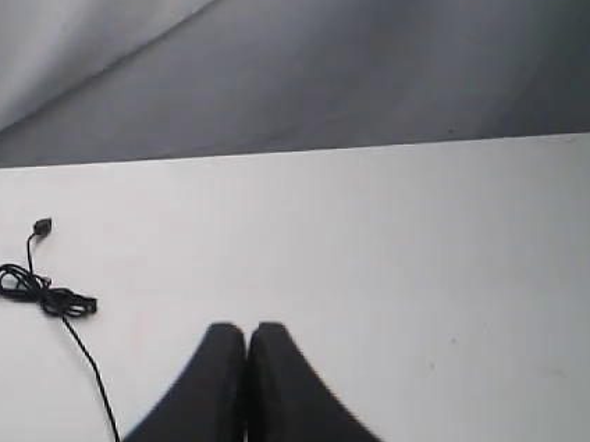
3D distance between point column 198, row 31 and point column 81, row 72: 191 millimetres.
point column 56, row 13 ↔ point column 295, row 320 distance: 638 millimetres.
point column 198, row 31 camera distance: 935 millimetres.
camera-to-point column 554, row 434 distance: 435 millimetres.
